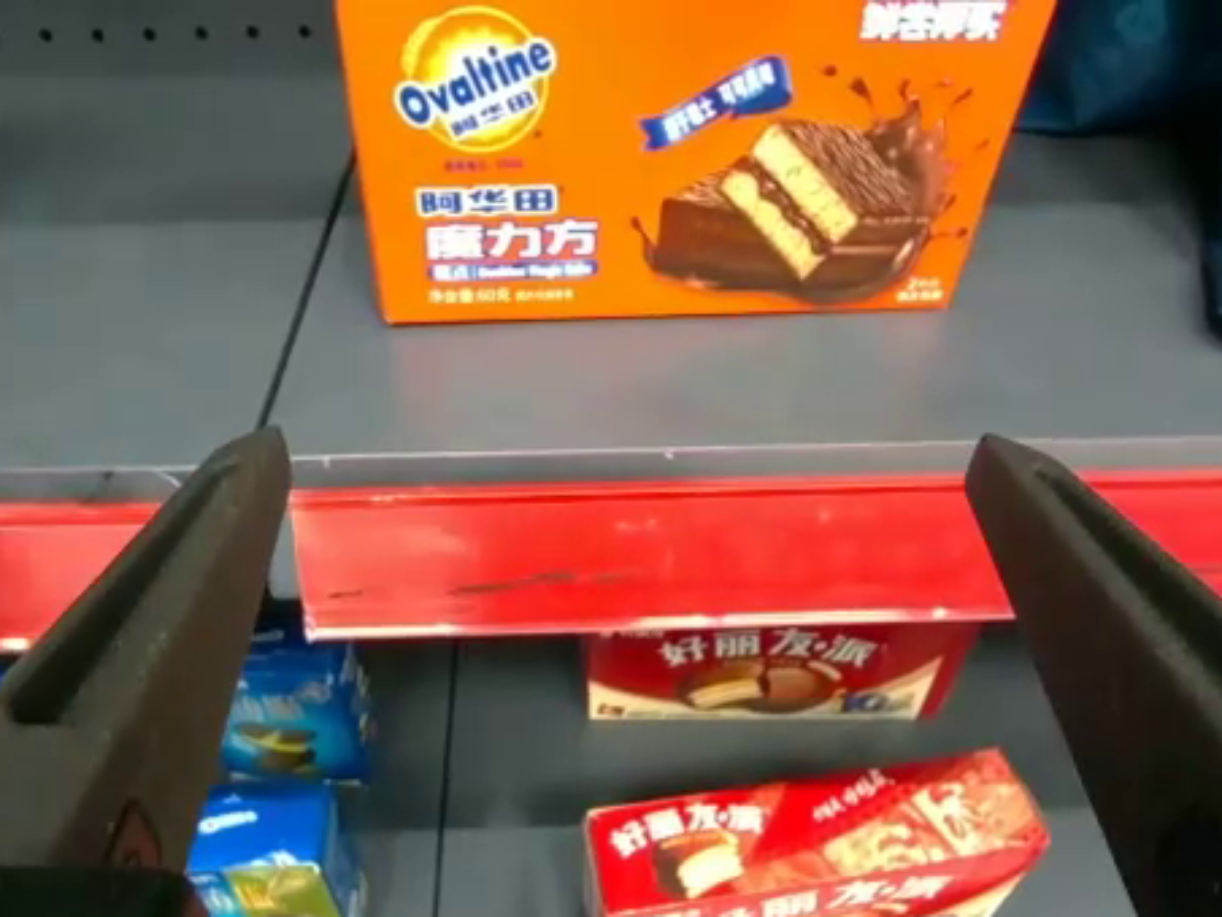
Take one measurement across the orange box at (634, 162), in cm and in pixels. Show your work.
Actual size ≈ 16.5 cm
Edges: (360, 162), (996, 162)
Size in pixels = 996 − 360 = 636 px
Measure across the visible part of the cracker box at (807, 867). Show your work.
Actual size ≈ 23.6 cm
Edges: (590, 900), (1045, 831)
Size in pixels = √((1045 − 590)² + (900 − 831)²) = 460 px
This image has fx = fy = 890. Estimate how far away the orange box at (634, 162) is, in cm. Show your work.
Depth = focal length × actual size / size in pixels = 890 × 16.5 / 636 = 23.1 cm
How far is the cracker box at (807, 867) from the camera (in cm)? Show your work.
Depth = focal length × actual size / size in pixels = 890 × 23.6 / 460 = 45.7 cm
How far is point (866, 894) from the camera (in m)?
0.450
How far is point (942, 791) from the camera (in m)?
0.463
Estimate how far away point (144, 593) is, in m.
0.090
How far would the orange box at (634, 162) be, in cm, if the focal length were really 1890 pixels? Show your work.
Depth = focal length × actual size / size in pixels = 1890 × 16.5 / 636 = 49.0 cm
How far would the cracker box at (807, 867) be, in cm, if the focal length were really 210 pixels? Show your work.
Depth = focal length × actual size / size in pixels = 210 × 23.6 / 460 = 10.8 cm
